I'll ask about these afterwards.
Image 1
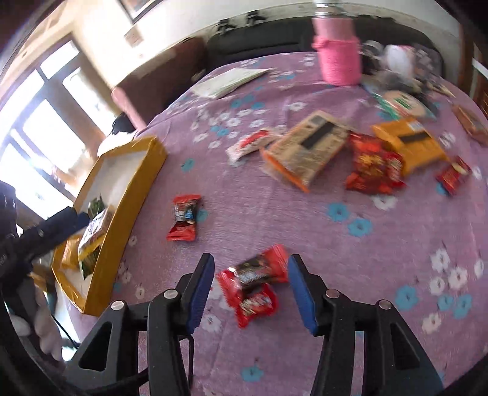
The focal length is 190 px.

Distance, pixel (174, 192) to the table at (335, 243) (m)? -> 0.217 metres.
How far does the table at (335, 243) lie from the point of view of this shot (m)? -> 0.153 metres.
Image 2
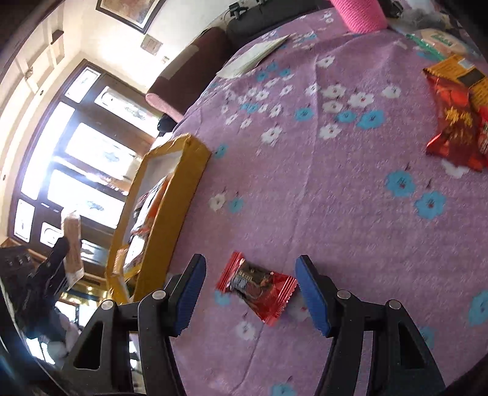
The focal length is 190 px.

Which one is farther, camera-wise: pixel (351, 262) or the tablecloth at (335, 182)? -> The tablecloth at (335, 182).
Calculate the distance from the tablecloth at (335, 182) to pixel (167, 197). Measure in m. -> 0.196 metres.
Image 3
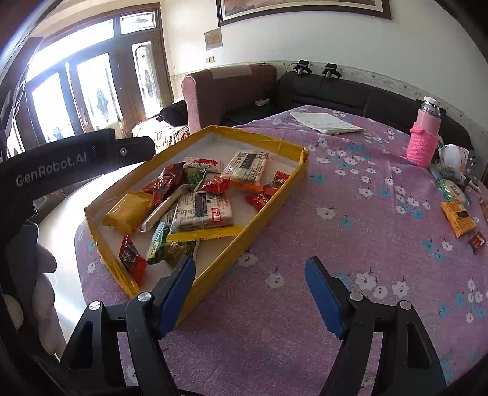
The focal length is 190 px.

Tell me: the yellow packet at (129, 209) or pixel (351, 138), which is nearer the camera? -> The yellow packet at (129, 209).
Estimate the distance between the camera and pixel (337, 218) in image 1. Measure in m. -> 0.164 metres.
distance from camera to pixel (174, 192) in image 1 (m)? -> 0.255 metres.
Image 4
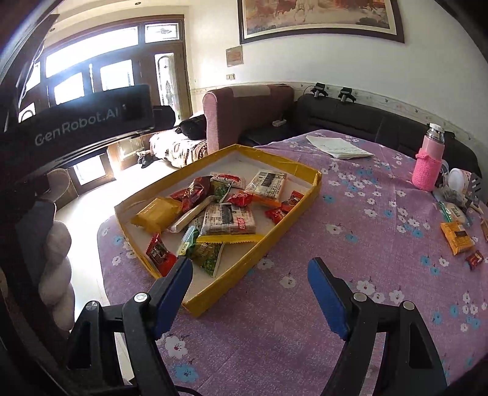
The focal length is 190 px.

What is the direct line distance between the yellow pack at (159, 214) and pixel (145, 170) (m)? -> 2.627 metres.
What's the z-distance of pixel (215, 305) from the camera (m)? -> 0.187 metres.
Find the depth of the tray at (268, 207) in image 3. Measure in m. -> 0.208 metres.
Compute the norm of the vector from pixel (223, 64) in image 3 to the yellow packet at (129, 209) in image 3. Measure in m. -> 2.537 metres.
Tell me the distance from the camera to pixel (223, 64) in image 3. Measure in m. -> 1.900 metres.
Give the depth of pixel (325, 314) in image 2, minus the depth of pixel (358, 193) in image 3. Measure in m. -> -0.206 metres.
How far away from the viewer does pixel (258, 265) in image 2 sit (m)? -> 0.150 metres.
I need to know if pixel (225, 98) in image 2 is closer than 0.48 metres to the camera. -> Yes.
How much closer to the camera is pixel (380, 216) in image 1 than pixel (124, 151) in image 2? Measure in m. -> 2.443 metres.
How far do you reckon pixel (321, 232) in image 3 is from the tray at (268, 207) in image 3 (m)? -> 0.078 metres.
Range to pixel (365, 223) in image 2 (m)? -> 0.107 metres.
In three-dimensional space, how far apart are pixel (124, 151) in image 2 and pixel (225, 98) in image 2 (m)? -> 3.184 metres.
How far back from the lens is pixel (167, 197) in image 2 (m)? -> 0.227 metres.
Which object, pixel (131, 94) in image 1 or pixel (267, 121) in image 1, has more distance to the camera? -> Pixel (131, 94) in image 1.
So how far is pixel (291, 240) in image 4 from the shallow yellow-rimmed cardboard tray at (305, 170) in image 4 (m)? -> 0.162 metres.
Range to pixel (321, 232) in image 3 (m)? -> 0.223 metres.
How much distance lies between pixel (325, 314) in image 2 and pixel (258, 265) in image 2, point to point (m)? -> 0.090 metres.
